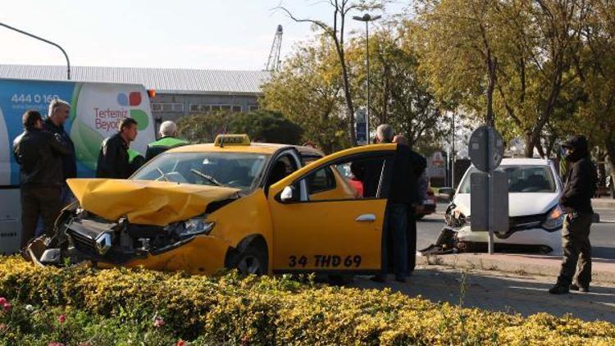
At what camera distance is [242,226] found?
25.2 ft

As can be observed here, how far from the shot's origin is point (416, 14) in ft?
120

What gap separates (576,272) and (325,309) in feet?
18.5

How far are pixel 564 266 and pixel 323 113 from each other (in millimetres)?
51126

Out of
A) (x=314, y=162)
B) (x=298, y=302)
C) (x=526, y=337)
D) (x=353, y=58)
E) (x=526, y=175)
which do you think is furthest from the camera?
(x=353, y=58)

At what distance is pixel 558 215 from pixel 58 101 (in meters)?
7.07

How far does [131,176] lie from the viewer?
30.0 feet

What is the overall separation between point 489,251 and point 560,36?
2406 cm

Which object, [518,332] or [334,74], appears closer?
[518,332]

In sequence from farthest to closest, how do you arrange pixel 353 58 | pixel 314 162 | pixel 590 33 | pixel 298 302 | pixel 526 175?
pixel 353 58 → pixel 590 33 → pixel 526 175 → pixel 314 162 → pixel 298 302

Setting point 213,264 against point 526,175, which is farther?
point 526,175

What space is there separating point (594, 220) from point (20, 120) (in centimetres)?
721

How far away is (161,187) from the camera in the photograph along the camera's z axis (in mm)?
7488

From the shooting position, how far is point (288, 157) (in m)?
9.52

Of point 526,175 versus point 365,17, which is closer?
point 526,175

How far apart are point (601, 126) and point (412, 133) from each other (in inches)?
800

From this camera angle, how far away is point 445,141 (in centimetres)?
6028

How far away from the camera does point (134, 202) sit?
730cm

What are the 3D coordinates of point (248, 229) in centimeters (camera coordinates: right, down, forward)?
(-55, 52, 775)

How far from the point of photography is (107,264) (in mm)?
7102

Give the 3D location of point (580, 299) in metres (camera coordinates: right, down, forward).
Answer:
(2.94, 1.36, 9.07)

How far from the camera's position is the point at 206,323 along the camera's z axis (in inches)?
221

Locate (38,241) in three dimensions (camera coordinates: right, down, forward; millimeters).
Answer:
(-2471, 630, 7750)
